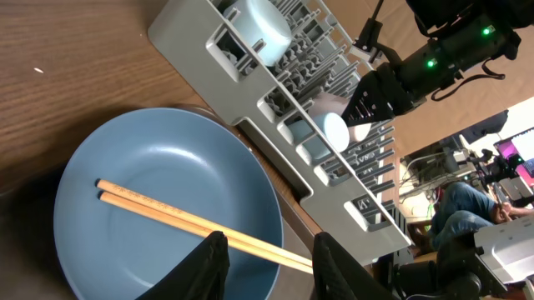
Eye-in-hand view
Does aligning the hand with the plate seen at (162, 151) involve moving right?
no
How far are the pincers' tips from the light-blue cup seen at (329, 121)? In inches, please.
around 11.7 in
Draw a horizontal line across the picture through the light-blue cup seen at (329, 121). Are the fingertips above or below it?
below
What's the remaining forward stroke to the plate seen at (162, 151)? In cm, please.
around 17.7 cm
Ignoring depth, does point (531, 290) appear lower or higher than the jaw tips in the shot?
lower
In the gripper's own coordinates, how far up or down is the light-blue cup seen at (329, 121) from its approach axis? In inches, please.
down 2.2 in
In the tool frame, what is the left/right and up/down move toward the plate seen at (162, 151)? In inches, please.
left 4.3 in, down 2.0 in
